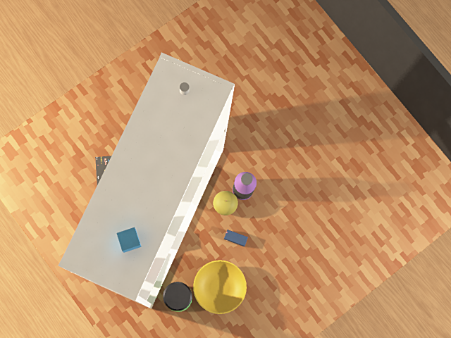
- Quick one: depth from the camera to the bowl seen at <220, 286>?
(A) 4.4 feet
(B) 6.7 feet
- (B) 6.7 feet
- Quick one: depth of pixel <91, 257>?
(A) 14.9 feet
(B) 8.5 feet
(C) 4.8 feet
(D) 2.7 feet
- (C) 4.8 feet
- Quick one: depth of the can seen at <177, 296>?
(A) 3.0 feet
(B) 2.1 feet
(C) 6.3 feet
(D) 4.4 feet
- (C) 6.3 feet
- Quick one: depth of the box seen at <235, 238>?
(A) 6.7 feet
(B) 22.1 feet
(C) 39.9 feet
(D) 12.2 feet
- (A) 6.7 feet
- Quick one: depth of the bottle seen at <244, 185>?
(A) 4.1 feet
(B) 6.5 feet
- (B) 6.5 feet
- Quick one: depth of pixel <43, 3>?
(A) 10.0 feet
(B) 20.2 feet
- (A) 10.0 feet
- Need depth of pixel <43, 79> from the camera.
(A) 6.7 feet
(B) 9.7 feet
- (B) 9.7 feet
